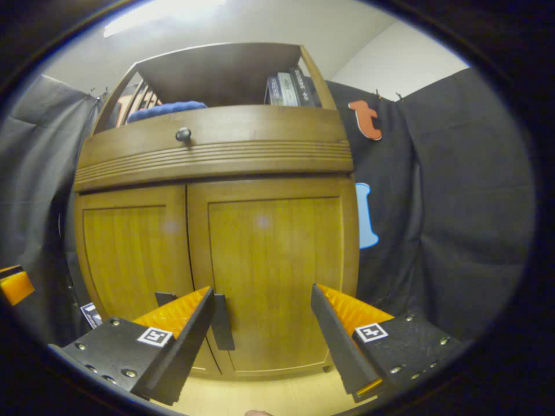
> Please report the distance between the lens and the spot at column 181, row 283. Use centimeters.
23.4 cm
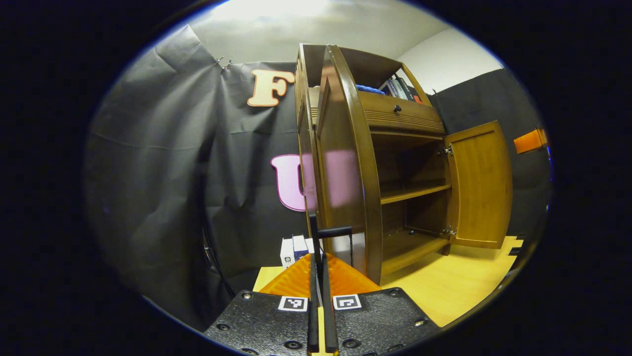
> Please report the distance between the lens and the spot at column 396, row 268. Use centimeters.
41.2 cm
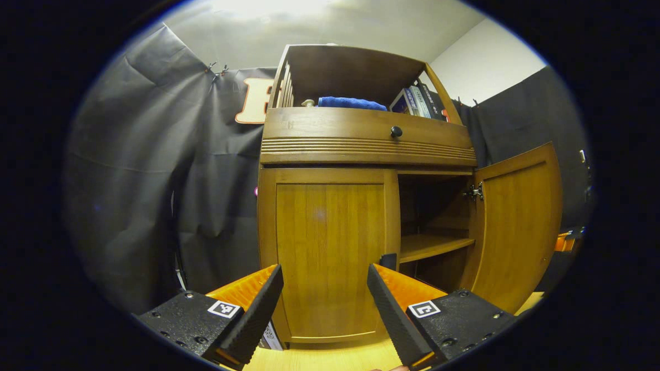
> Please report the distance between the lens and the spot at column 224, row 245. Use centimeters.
57.3 cm
